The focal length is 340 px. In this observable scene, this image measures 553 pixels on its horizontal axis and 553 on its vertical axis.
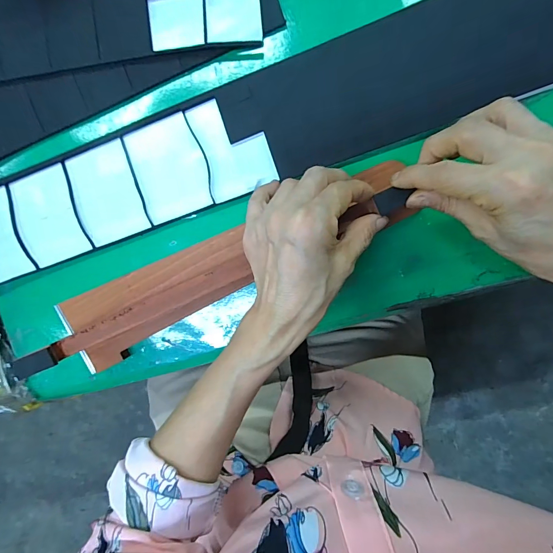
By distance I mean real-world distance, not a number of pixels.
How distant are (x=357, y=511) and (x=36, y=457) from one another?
4.730ft

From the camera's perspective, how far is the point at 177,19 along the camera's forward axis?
31.1 cm

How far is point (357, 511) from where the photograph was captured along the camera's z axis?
0.175 meters

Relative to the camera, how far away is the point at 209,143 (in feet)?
1.048

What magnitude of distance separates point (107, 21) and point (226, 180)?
6.94 inches

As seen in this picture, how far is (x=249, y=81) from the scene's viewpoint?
31.0cm

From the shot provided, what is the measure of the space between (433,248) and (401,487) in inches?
8.05

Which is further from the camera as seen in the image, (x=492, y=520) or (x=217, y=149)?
(x=217, y=149)

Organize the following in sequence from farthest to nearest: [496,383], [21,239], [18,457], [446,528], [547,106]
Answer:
[18,457], [496,383], [21,239], [547,106], [446,528]

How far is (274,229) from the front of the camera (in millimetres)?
220

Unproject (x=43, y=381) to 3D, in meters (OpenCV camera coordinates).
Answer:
(-0.251, 0.114, 0.354)

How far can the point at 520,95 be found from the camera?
306mm

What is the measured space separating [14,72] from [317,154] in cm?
29.7

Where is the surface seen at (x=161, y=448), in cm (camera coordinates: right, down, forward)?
(-7.9, 11.7, 22.4)

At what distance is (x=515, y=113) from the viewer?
208 mm

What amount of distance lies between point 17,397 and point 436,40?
521 mm

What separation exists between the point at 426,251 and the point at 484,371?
2.824 feet

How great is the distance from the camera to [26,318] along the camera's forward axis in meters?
0.357

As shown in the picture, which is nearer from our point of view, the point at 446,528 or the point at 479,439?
the point at 446,528

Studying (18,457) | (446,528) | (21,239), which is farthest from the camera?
(18,457)

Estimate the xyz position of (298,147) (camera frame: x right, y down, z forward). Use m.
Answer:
(0.018, -0.115, 0.316)

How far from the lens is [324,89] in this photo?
314 millimetres

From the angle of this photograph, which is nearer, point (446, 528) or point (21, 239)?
point (446, 528)
